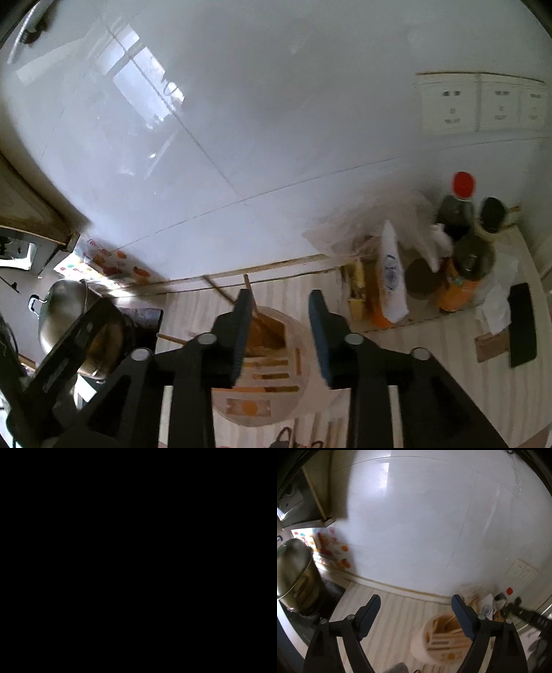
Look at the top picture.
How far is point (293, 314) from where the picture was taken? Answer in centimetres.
Estimated at 43.6cm.
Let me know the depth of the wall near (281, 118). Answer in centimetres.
I'd say 22.6cm.
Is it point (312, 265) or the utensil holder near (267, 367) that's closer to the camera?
Pretty sure it's the utensil holder near (267, 367).
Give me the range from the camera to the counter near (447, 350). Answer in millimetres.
It's about 257mm away.
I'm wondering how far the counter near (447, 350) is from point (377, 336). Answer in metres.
Approximately 0.141m.
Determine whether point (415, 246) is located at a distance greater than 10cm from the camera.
yes
